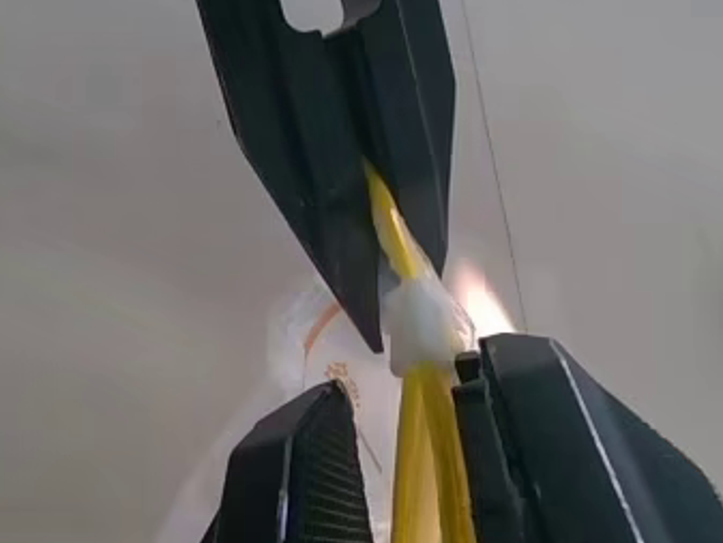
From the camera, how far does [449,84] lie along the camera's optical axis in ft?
0.465

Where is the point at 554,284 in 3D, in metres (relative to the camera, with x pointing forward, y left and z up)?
(0.394, -0.089, -0.006)

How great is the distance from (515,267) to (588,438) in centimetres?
31.6

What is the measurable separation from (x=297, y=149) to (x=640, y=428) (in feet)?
0.259

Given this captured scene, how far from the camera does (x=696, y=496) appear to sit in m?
0.066

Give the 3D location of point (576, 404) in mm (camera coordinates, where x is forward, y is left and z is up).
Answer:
(72, -18, -11)

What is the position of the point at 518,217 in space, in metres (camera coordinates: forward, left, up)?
(0.395, -0.072, 0.024)

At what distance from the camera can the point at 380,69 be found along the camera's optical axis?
136 mm

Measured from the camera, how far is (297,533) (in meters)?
0.073

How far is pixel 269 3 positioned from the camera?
13.5 centimetres

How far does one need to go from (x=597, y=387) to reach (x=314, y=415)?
3.2cm

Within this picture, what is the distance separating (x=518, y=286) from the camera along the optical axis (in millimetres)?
375

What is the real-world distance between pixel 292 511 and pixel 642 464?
30 millimetres

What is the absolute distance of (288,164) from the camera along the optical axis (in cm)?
13.5

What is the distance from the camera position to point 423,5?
13.8 cm

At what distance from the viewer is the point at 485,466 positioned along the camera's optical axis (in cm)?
6.8
